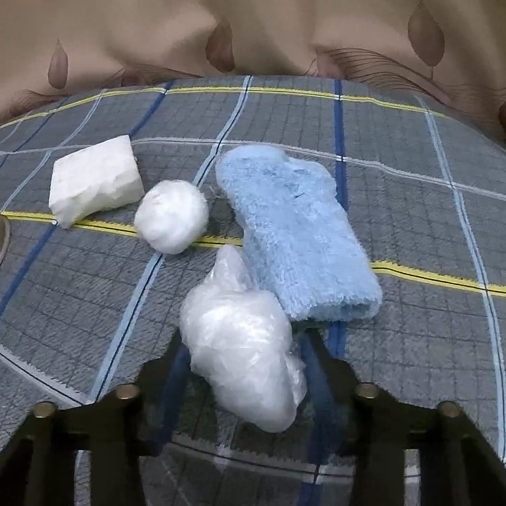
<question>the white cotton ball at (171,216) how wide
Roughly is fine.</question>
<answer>Roughly 4 cm.</answer>
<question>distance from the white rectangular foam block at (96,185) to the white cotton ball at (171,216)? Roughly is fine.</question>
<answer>I get 7 cm.</answer>
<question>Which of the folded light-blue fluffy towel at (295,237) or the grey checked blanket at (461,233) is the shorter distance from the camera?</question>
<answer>The folded light-blue fluffy towel is the nearer one.</answer>
